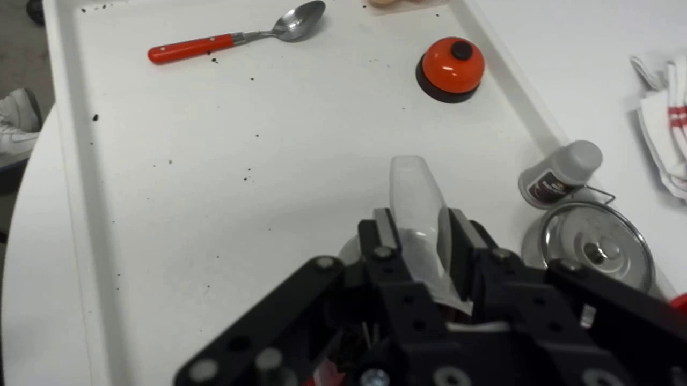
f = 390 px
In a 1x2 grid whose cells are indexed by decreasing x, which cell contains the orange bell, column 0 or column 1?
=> column 0
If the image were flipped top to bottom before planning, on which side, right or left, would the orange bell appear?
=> right
